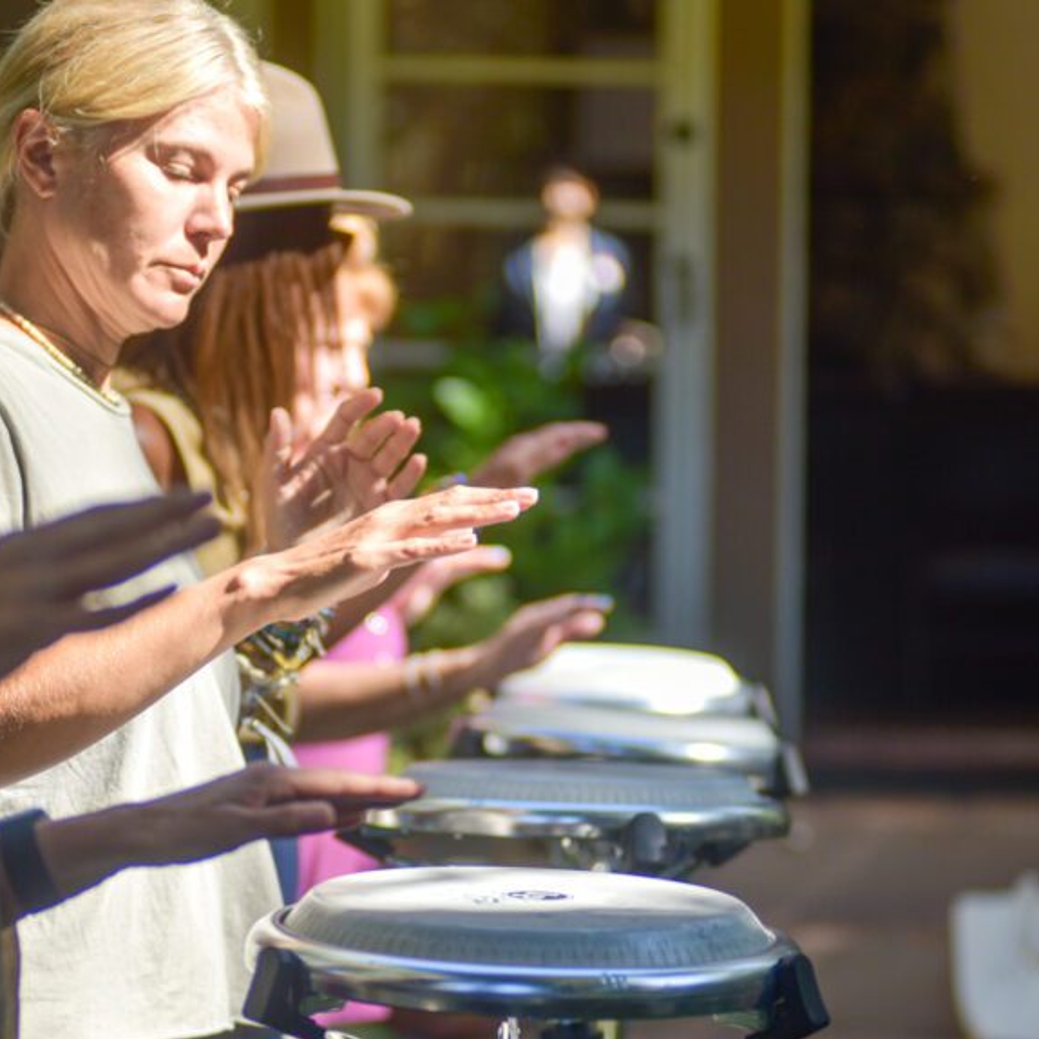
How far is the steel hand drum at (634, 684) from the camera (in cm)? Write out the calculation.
Edges: (499, 689), (772, 710)
Real size ≈ 37.3 cm
Apparent size = √((772 - 499)² + (710 - 689)²) = 274 px
Focal length ≈ 5130 px
Distance from the camera = focal length × real size / apparent size = 5130 × 37.3 / 274 = 698.4 cm
